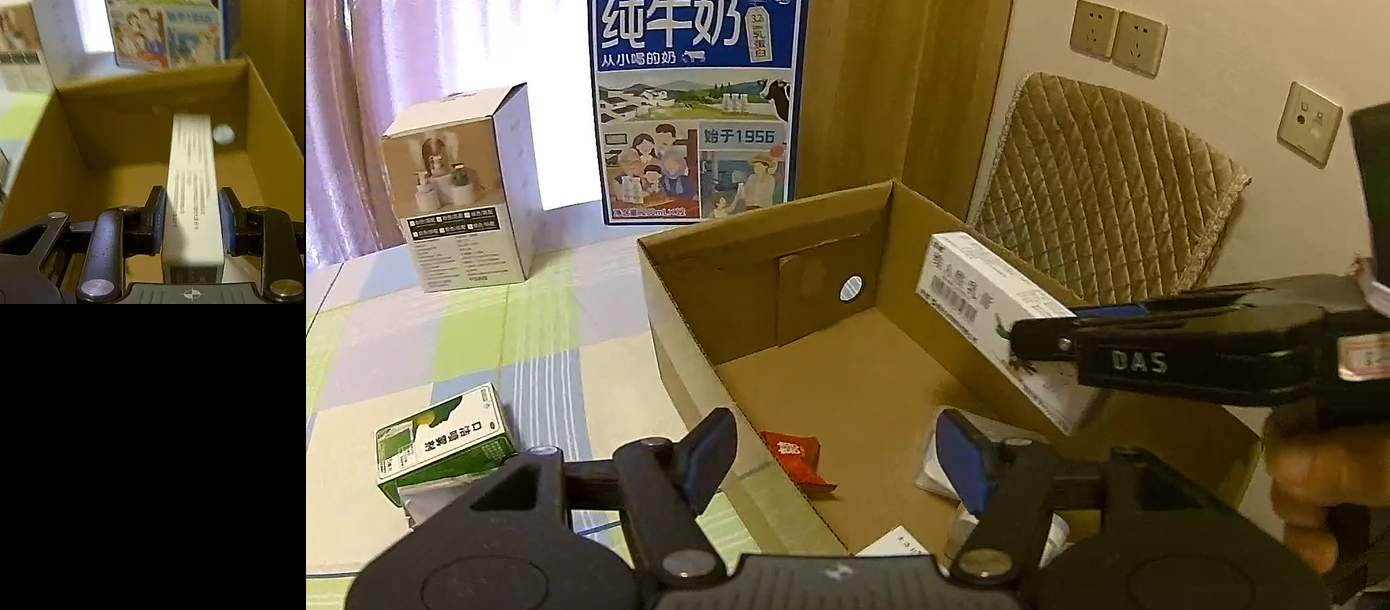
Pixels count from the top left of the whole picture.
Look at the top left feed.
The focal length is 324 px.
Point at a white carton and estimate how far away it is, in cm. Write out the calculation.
Pixel: (193, 177)
Opposite edges: (167, 199), (218, 199)
Span in the image = 218 - 167 = 51 px
Actual span ≈ 2.0 cm
Distance = focal length * actual span / span in the image = 324 * 2.0 / 51 = 12.7 cm
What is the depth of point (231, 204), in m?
0.110
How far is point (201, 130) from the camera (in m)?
0.165
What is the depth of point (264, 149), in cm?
30.3
